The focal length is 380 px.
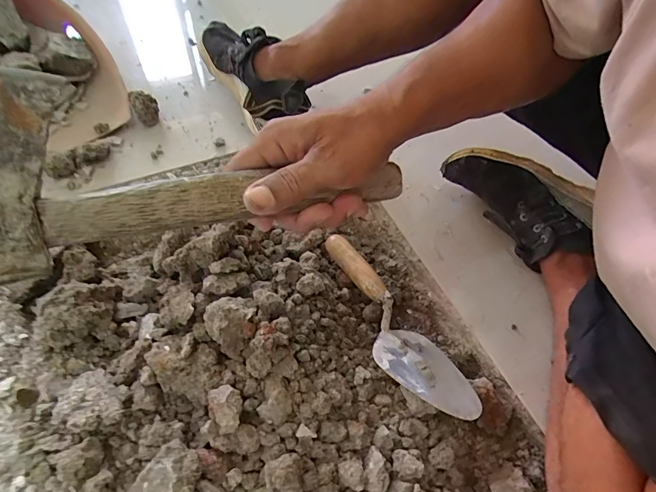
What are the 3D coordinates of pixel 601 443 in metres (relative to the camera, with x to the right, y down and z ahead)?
(0.227, 0.164, 0.317)

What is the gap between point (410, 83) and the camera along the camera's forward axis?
29.0cm

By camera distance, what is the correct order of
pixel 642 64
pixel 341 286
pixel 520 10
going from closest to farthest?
pixel 642 64 < pixel 520 10 < pixel 341 286

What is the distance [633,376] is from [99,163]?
0.721 metres

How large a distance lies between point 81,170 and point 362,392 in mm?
530

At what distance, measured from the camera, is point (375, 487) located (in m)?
0.381

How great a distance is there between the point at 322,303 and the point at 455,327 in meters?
0.186

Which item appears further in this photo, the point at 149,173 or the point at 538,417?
the point at 149,173

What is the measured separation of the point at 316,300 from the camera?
0.480 meters

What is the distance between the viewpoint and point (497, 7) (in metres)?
0.329

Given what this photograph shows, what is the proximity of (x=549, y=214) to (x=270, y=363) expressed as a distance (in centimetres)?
40.1

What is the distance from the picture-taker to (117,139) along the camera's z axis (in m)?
0.632

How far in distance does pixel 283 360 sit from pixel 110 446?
0.199 metres

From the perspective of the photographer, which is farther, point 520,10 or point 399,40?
point 399,40

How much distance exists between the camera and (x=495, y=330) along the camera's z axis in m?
0.486

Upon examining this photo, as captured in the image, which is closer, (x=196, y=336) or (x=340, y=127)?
(x=340, y=127)

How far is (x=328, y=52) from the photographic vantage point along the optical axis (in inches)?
22.09

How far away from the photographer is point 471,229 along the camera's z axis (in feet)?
1.895

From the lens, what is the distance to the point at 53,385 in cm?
41.8

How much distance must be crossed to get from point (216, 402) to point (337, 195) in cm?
23.5

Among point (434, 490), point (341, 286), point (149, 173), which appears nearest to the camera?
point (434, 490)

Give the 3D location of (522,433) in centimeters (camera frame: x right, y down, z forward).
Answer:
(22.9, 22.1, 44.9)

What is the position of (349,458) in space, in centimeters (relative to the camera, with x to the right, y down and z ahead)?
(2.2, 22.2, 39.7)
